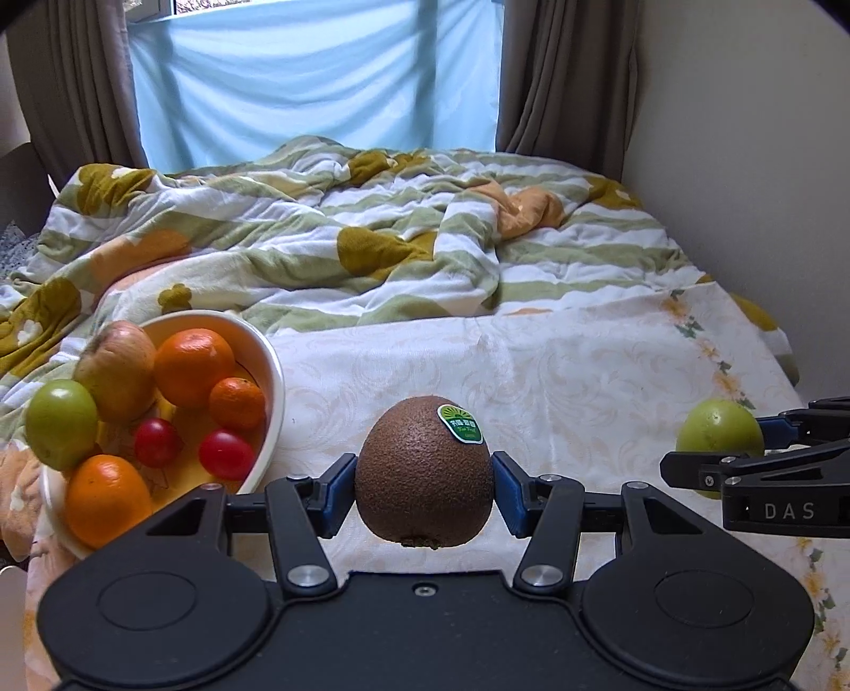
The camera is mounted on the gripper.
Does the white bowl @ (255,353) come before or after the image centre in a left-to-right scan? Answer: before
To slip past the white bowl @ (255,353) without contact, should the gripper travel along the left or right part of the frame? Answer: right
